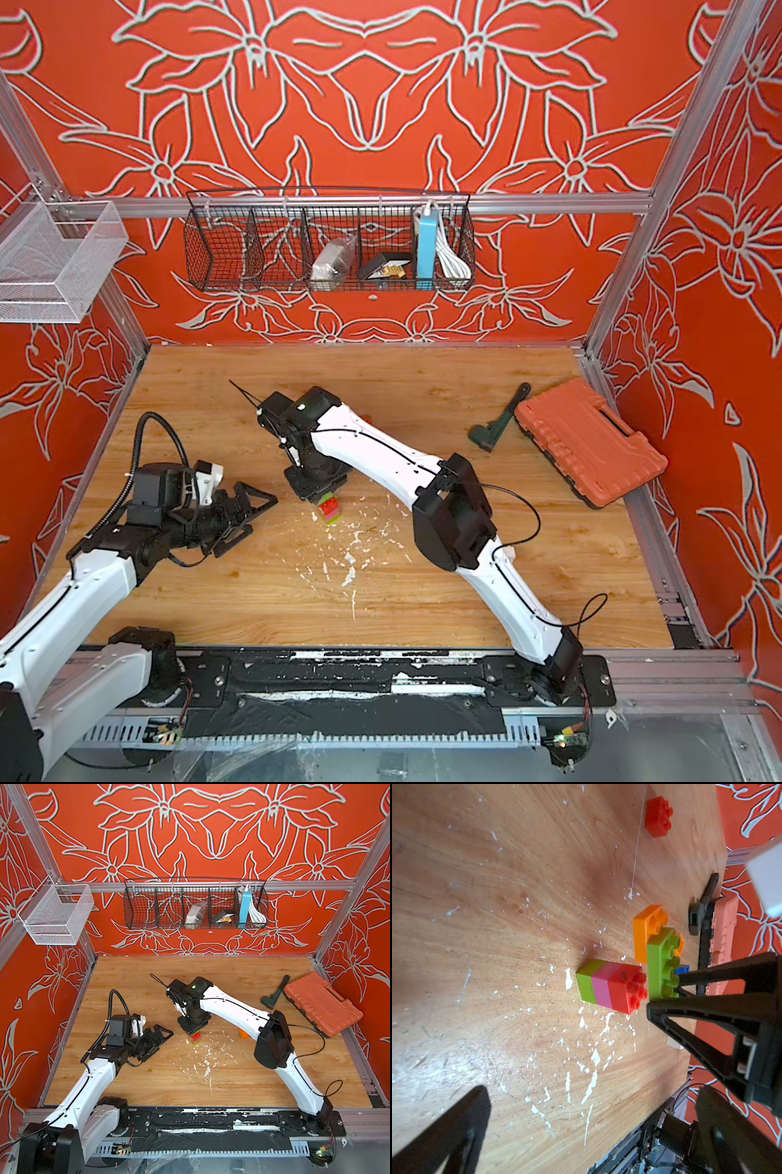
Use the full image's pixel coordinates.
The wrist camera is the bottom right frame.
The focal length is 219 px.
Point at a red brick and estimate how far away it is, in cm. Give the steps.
Location: (658, 816)
Opposite edges: (645, 815), (669, 818)
Apparent size = √((669 - 645)² + (818 - 815)²) = 24 px
Real size ≈ 3.1 cm
Depth = focal length × real size / apparent size = 219 × 3.1 / 24 = 28.3 cm
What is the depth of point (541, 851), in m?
0.168
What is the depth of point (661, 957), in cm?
18.0
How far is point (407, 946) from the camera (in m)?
0.114
